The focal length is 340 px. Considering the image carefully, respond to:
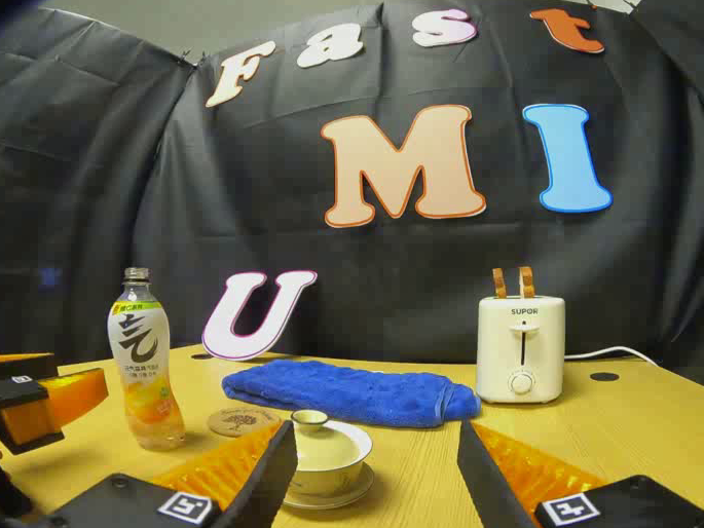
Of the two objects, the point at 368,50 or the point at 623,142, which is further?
the point at 368,50

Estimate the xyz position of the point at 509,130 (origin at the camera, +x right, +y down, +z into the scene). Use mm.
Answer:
(356, -360, 649)

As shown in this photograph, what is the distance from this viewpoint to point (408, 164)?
73.7 cm

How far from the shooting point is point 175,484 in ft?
0.243

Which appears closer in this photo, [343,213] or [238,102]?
[343,213]

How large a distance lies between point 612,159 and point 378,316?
2.322 ft

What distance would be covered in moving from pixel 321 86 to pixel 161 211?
2.158 ft

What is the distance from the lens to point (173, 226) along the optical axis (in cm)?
93.2

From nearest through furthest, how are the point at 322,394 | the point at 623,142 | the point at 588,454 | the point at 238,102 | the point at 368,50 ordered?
the point at 588,454 < the point at 322,394 < the point at 623,142 < the point at 368,50 < the point at 238,102

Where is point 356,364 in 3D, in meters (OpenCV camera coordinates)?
(0.007, 0.274, 0.760)

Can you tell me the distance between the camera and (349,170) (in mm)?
785

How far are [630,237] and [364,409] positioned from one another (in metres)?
0.644

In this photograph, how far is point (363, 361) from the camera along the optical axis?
0.795 m

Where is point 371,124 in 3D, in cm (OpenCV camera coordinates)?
(4.2, -40.1, 76.8)

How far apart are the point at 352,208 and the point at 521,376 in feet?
1.858

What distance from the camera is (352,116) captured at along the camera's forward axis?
0.790m

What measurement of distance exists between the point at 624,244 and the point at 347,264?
0.643 metres

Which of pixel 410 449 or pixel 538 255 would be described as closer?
pixel 410 449

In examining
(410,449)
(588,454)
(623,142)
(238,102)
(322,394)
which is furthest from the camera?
(238,102)

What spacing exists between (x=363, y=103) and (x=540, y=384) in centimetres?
83.1

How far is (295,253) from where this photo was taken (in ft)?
2.775

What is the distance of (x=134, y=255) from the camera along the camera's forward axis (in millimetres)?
952

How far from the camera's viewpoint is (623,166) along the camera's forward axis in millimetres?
518
